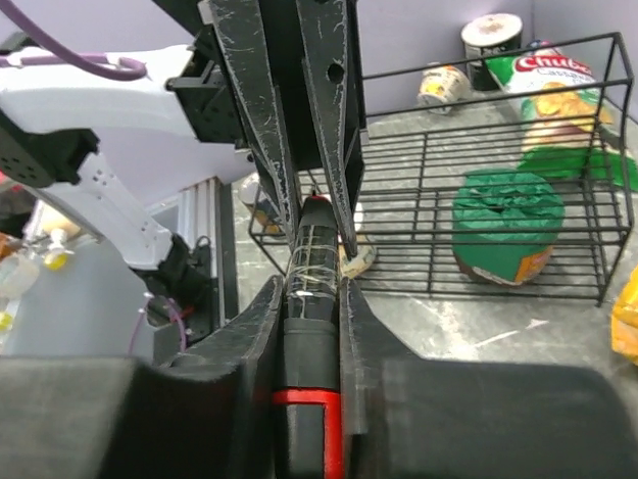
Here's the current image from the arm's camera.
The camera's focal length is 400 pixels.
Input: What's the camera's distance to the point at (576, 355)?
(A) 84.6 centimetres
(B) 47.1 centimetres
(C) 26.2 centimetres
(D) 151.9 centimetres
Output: (B) 47.1 centimetres
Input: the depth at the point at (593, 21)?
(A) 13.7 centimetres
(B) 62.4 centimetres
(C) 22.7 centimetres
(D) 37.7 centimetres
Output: (B) 62.4 centimetres
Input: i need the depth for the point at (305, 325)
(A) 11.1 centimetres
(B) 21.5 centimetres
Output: (A) 11.1 centimetres
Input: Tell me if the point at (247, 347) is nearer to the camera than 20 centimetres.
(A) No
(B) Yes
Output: (B) Yes
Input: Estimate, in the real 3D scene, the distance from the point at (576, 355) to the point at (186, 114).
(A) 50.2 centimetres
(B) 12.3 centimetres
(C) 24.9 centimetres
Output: (A) 50.2 centimetres
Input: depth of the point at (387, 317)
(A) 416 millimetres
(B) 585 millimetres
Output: (B) 585 millimetres
